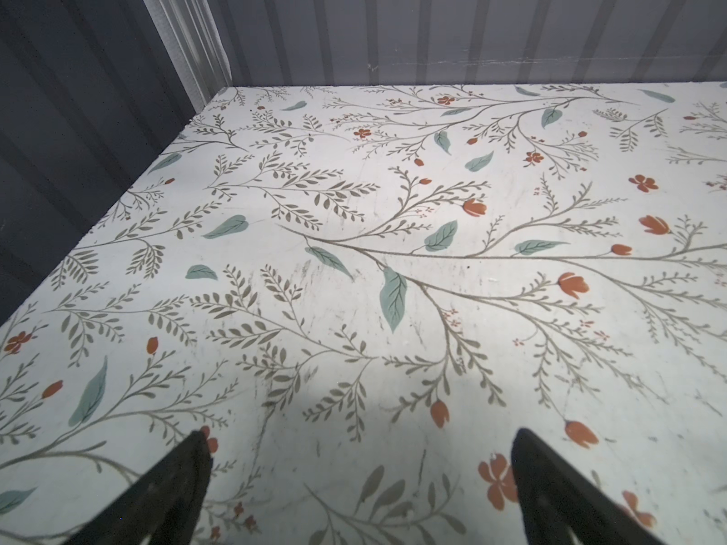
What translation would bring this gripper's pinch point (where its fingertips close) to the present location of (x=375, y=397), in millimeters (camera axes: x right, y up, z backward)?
(8, -4, -50)

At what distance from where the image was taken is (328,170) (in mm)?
251

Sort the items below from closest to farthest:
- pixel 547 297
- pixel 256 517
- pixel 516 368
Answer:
1. pixel 256 517
2. pixel 516 368
3. pixel 547 297

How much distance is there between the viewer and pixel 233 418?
5.65 inches

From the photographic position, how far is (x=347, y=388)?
0.484 ft

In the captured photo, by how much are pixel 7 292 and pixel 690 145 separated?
0.525 meters

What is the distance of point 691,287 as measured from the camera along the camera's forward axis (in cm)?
16.4

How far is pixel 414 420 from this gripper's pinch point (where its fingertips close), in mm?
51

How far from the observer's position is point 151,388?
155 mm

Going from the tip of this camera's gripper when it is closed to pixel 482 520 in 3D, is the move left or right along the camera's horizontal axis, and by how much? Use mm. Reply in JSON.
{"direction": "right", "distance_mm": 46}

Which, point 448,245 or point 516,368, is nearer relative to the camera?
point 516,368

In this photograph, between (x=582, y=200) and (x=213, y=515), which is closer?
(x=213, y=515)

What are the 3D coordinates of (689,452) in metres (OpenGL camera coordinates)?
(0.129, -0.066, -0.122)

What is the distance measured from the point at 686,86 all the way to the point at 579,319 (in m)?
0.285

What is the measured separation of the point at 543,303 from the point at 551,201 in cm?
8.1

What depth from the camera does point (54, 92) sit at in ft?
0.810

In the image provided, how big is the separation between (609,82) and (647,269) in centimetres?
27.3

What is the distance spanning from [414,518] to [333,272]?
120mm

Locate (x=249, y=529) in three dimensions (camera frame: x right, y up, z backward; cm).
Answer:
(-4.5, -9.4, -11.9)

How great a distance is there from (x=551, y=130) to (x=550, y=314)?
0.174 metres

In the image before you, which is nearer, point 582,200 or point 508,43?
point 582,200

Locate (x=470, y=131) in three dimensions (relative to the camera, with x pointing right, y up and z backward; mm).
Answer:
(93, 115, -268)

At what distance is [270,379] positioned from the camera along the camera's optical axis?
153 millimetres

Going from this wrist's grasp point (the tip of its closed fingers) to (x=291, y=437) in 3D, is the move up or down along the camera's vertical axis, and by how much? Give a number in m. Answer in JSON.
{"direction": "down", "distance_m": 0.018}

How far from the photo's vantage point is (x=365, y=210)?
0.219m

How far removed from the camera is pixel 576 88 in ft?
0.969

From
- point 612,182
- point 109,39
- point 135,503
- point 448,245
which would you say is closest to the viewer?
point 135,503
